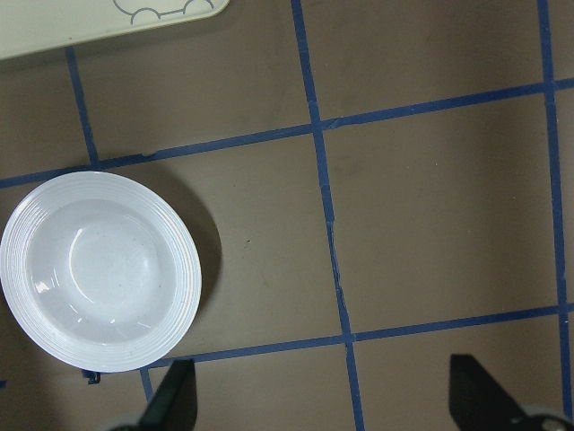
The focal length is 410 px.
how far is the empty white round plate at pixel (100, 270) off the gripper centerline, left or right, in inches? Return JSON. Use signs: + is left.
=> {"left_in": 9.0}
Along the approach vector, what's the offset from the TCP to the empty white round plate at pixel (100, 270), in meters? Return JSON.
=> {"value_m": 0.312}
